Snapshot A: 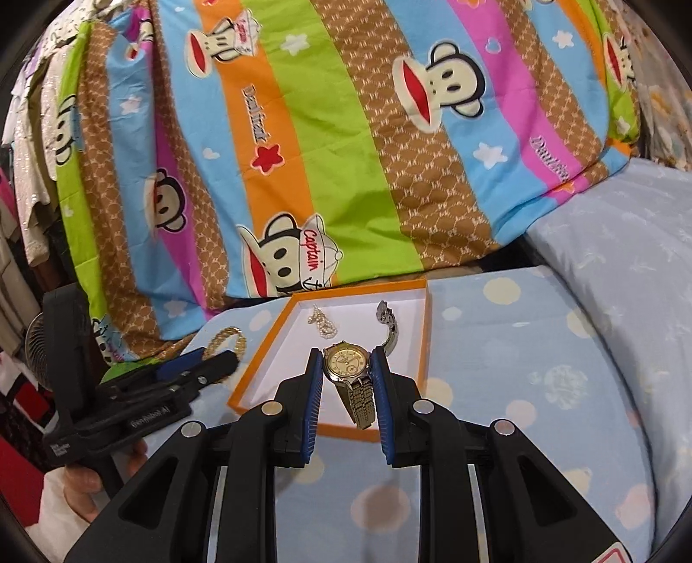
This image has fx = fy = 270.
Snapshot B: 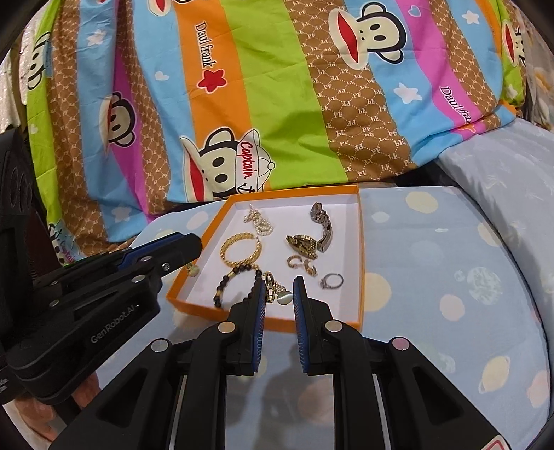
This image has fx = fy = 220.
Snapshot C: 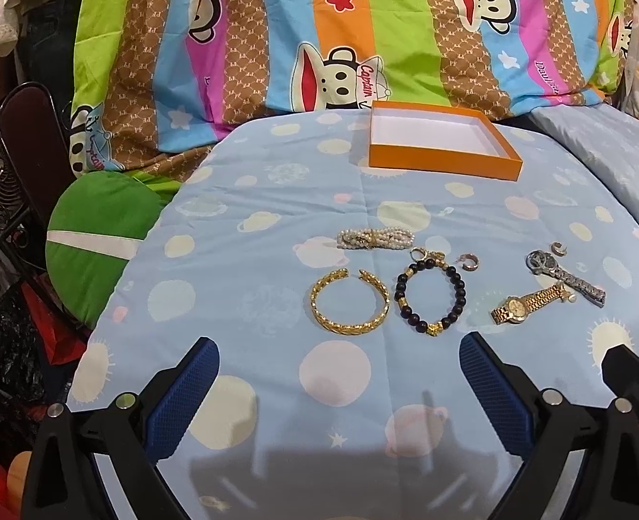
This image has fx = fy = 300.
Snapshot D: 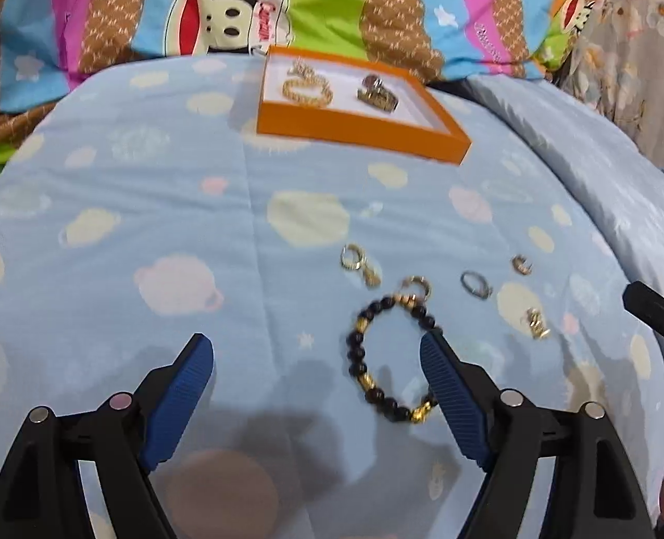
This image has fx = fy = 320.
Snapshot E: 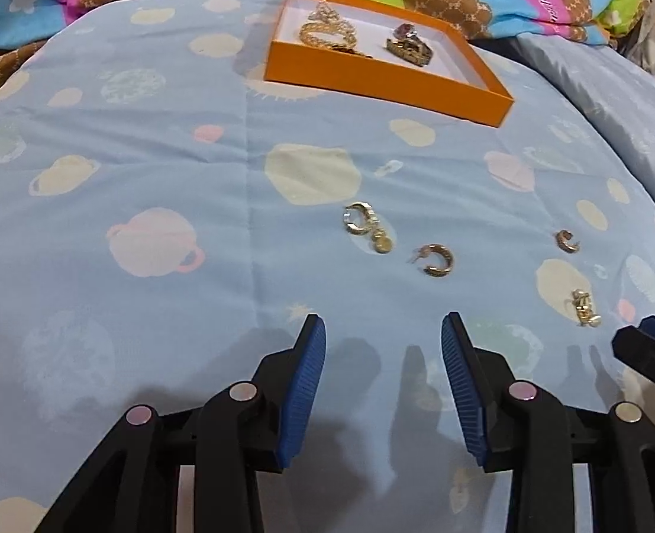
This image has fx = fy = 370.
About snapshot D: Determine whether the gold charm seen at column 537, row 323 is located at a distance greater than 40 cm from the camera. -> no
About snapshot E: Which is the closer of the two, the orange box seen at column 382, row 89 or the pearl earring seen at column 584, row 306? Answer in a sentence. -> Of the pearl earring seen at column 584, row 306 and the orange box seen at column 382, row 89, the one nearer the lens is the pearl earring.
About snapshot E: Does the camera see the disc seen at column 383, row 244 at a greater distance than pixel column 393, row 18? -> no
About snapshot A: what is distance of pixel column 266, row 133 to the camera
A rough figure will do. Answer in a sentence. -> The distance from the camera to pixel column 266, row 133 is 47 cm.
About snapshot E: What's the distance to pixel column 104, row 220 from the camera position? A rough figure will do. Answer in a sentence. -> From the lens, pixel column 104, row 220 is about 15 cm away.
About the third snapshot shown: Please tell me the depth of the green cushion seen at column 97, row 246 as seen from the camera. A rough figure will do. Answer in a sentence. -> The green cushion seen at column 97, row 246 lies at roughly 41 cm from the camera.
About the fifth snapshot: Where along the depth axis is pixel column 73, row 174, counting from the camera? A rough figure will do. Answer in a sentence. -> Relative to the camera, pixel column 73, row 174 sits at a depth of 16 cm.
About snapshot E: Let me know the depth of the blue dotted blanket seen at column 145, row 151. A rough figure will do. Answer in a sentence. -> The depth of the blue dotted blanket seen at column 145, row 151 is 18 cm.
